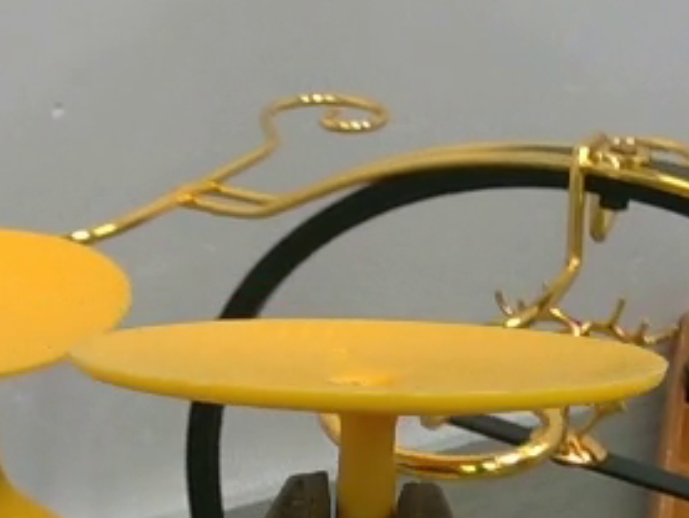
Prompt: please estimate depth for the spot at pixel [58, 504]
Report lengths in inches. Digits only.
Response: 21.1

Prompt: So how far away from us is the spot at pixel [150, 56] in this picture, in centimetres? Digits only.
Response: 48.2

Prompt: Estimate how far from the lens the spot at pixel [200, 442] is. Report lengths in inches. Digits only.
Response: 14.0

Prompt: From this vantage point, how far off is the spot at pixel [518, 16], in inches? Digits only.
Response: 23.3

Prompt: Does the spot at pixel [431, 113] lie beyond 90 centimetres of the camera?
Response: Nope

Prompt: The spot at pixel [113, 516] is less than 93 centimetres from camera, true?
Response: Yep

